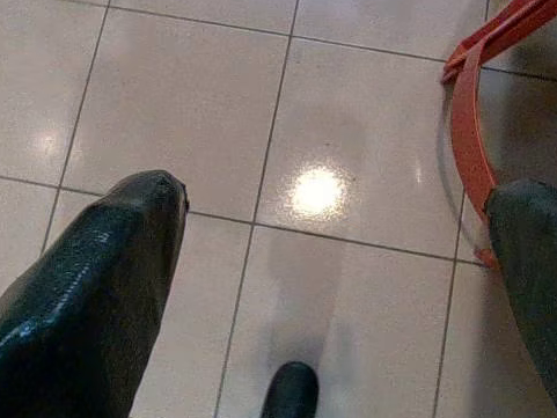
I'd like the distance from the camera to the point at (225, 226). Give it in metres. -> 0.682m
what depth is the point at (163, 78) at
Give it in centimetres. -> 72.2cm
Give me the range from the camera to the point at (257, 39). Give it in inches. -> 28.2in
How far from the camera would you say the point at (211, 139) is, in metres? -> 0.705m
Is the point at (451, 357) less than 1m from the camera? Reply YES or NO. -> YES
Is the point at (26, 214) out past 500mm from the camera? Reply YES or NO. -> YES
